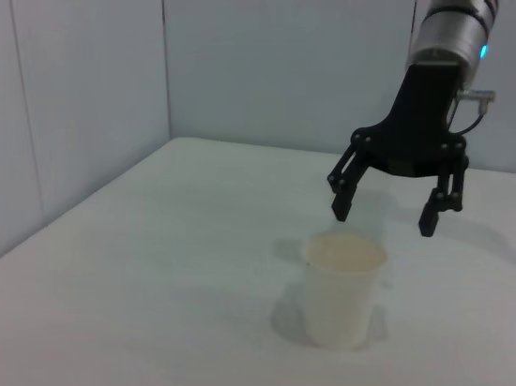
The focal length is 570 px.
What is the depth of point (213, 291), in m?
0.554
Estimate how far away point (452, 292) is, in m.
0.570
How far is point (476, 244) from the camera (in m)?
0.665
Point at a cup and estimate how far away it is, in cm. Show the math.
Position in the image: (344, 261)
Endpoints: (321, 346), (350, 233)
Size in pixels = sqrt((350 - 321)^2 + (346 - 233)^2) = 117 px
Real size: about 9.8 cm
Depth = focal length * real size / size in pixels = 570 * 9.8 / 117 = 47.7 cm
